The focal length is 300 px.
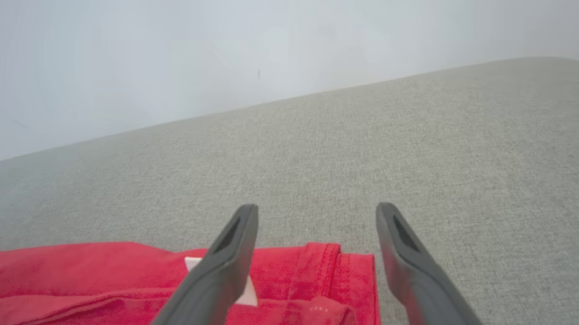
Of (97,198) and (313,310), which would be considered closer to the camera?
(313,310)

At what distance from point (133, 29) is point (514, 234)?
0.611m

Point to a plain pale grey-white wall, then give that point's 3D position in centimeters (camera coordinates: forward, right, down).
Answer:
[181,34], at (53.8, -17.9, -21.4)

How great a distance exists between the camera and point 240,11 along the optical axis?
50.1 cm

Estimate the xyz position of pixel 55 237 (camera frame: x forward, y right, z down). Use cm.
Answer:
(26.3, -19.3, 6.3)

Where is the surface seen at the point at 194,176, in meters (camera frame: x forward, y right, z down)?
(0.281, -0.084, 0.013)

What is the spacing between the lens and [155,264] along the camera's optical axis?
0.192 m

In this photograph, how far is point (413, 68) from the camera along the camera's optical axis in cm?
50.3

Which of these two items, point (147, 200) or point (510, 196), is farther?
point (147, 200)

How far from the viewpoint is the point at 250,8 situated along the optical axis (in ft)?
1.628

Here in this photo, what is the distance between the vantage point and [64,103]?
65.2cm

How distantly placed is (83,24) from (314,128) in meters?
0.494

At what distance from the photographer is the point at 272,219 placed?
207 millimetres

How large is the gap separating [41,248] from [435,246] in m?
0.269

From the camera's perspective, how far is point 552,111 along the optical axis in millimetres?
227

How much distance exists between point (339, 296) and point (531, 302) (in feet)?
0.291

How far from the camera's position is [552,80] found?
27.6 centimetres

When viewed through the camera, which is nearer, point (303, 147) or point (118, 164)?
point (303, 147)
